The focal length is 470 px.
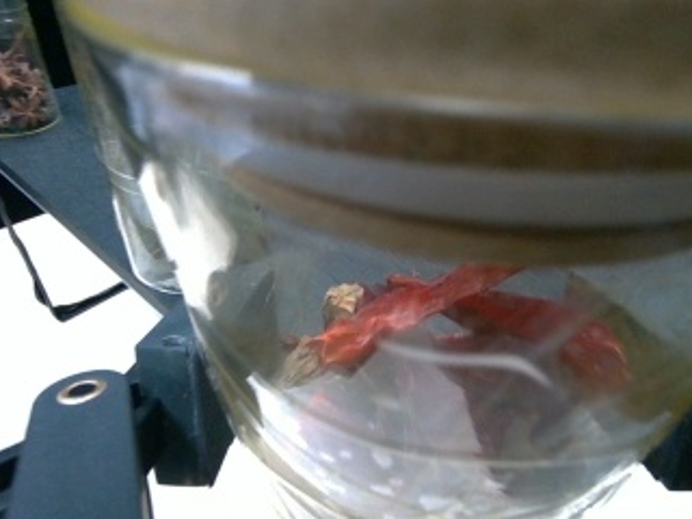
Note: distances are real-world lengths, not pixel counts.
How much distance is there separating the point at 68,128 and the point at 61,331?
0.227 meters

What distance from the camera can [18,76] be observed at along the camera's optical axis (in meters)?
0.352

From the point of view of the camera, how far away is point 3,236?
0.601 m

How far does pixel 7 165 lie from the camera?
0.332 metres

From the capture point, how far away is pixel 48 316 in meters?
0.510

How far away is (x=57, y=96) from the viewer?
1.365 ft

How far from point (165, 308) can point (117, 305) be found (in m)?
0.321

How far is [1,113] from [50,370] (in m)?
0.239

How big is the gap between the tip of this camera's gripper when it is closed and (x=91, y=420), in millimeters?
71

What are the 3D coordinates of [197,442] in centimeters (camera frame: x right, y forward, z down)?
(-2.3, 7.4, 2.8)

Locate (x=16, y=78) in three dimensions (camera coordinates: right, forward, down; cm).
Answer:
(-23.7, 35.1, -13.0)

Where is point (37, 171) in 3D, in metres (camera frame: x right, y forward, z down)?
(-0.207, 0.328, -0.059)

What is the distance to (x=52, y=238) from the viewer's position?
1.984ft

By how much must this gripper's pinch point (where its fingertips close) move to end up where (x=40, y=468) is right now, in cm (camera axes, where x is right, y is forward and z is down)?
(-5.0, -5.7, 1.7)

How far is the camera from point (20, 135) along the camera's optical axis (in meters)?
0.362

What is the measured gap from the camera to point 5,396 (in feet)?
1.438

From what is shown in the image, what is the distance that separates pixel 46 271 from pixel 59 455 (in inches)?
23.32

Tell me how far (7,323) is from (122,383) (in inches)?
21.10

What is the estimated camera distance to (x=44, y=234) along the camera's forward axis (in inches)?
23.95
